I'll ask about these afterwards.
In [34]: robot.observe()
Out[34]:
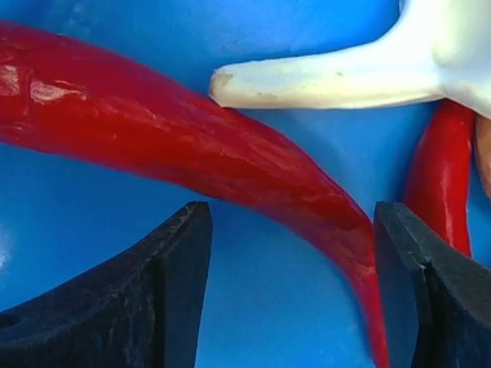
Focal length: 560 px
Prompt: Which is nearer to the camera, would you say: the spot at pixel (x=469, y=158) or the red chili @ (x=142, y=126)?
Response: the red chili @ (x=142, y=126)

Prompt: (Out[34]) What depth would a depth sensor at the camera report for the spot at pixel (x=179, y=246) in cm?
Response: 11.5 centimetres

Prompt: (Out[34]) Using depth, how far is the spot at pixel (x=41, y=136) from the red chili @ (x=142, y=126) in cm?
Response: 2.1 centimetres

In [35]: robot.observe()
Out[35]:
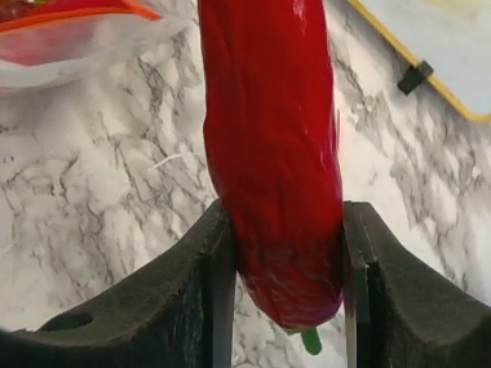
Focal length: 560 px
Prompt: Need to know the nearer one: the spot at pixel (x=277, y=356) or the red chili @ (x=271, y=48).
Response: the red chili @ (x=271, y=48)

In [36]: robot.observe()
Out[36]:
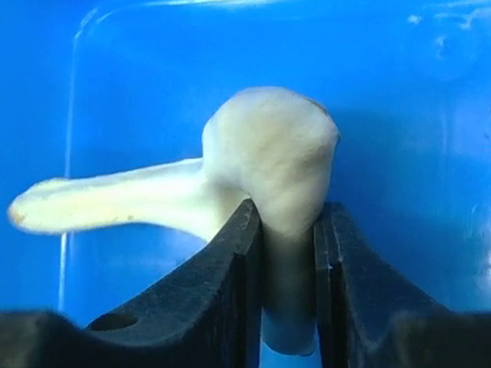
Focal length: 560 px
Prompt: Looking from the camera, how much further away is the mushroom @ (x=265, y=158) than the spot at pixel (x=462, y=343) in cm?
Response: 9.7 centimetres

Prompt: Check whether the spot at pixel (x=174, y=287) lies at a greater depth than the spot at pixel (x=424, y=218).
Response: no

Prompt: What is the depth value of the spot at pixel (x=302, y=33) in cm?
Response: 16.5 centimetres

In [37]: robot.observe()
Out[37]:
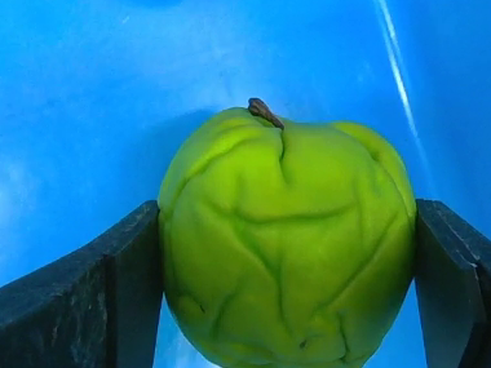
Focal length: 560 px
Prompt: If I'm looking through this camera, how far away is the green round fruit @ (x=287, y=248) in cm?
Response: 11.3 centimetres

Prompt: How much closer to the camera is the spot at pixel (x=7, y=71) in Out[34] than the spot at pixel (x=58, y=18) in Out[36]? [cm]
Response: 6.0 centimetres

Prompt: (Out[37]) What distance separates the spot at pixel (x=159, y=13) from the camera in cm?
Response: 18.9 centimetres

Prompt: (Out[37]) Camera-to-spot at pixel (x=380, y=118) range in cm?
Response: 20.6 centimetres

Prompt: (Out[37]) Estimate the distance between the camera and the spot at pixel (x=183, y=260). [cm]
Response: 12.3 centimetres

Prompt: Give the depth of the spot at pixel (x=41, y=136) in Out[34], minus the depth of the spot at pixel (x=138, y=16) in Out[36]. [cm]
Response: -5.3 centimetres

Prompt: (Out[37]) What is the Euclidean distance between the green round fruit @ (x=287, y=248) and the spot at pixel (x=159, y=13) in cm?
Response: 11.0 centimetres

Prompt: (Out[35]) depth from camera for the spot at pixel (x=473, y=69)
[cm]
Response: 43.3 centimetres

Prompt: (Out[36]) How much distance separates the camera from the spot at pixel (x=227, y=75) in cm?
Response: 17.1 centimetres

